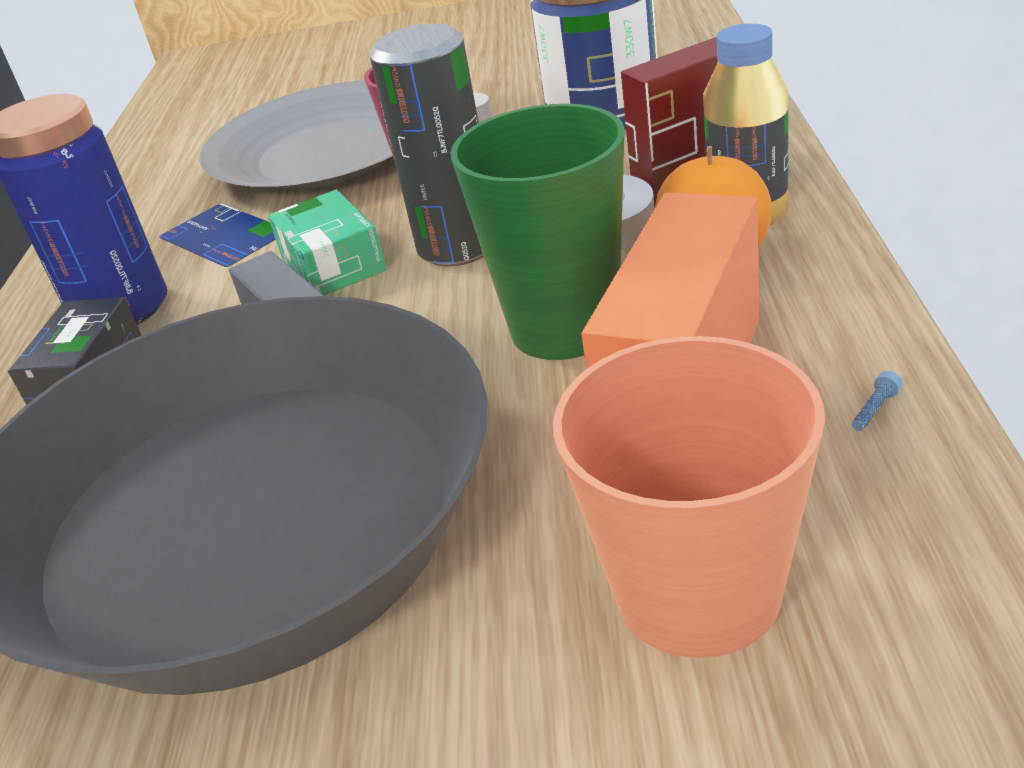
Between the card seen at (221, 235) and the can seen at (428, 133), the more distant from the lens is the card.
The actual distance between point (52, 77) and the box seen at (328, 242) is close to 142.8 inches.
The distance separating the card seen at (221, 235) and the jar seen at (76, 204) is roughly 5.6 inches.
